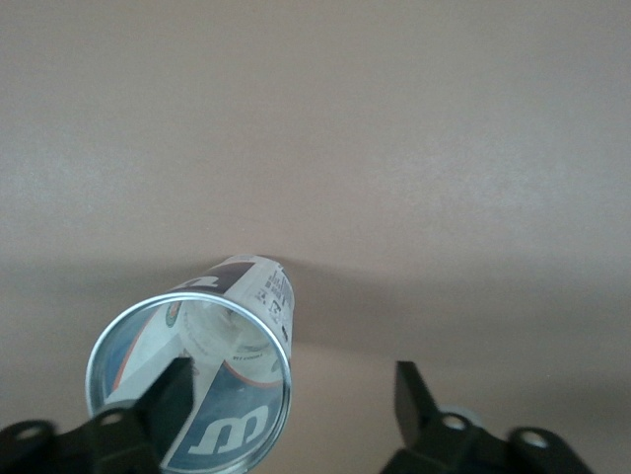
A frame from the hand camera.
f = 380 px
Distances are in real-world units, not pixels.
- For the log: distance between the point at (229, 53) and the point at (518, 226)? Tell me briefly.
- ~310 millimeters
- Can you tell if the point at (499, 418) is more than 200 millimeters away from the camera? Return a boolean.
- True
- The point at (229, 53): less than 160 millimeters from camera? Return a boolean.
- False
